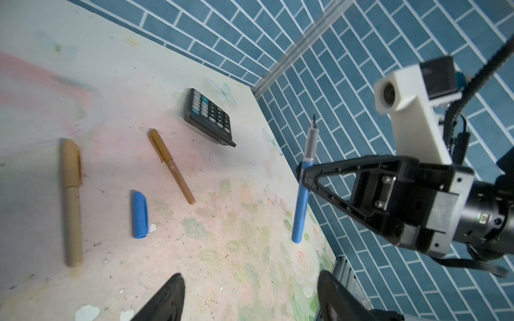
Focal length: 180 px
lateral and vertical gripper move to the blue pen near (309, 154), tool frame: 53mm right, 33mm up
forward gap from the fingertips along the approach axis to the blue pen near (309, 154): 85mm
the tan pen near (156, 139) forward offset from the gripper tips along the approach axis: 241mm
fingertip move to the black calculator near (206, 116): 95mm left, 16mm up, 361mm forward
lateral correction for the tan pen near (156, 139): 157mm left
